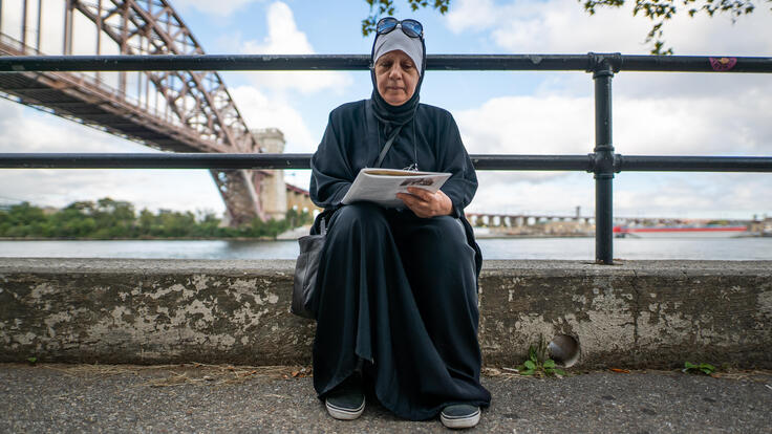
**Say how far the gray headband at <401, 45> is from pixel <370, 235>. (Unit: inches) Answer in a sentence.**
The real-world distance between the gray headband at <401, 45> and pixel <370, 235> is approximately 24.2 inches.

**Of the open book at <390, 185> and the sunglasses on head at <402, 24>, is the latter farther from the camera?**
Yes.

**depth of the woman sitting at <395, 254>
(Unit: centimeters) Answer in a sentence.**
The estimated depth of the woman sitting at <395, 254> from the camera is 142.7 centimeters.

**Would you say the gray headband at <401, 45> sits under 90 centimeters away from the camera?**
No.

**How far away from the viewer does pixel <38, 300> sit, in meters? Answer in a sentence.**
Seen from the camera, pixel <38, 300> lies at a depth of 1.695 meters.

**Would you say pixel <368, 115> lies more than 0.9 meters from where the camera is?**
Yes.

